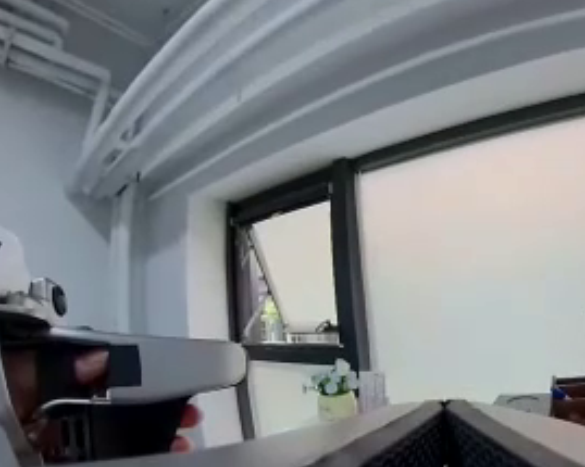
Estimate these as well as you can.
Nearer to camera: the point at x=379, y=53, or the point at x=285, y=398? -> The point at x=379, y=53
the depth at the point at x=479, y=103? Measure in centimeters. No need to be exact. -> Roughly 97 centimetres
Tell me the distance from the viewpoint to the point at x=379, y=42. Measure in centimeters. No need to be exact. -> Roughly 108 centimetres
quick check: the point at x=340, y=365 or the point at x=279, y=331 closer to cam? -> The point at x=340, y=365
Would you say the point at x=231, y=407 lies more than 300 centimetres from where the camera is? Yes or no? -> No
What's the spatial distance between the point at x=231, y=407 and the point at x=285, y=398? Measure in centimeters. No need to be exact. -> Roughly 38 centimetres
